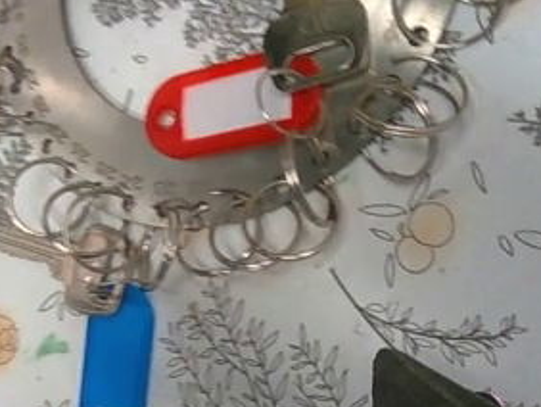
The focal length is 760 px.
Q: If the red-tagged key at pixel <204, 112> slid into the blue-tagged key at pixel <119, 338>, which way would the blue-tagged key at pixel <119, 338> get knocked from the camera's view, right or left?
A: left
Q: To decrease the gap between the red-tagged key at pixel <204, 112> and the blue-tagged key at pixel <119, 338> by moving only the red-tagged key at pixel <204, 112>, do I sweep it right or left in the image?
A: left
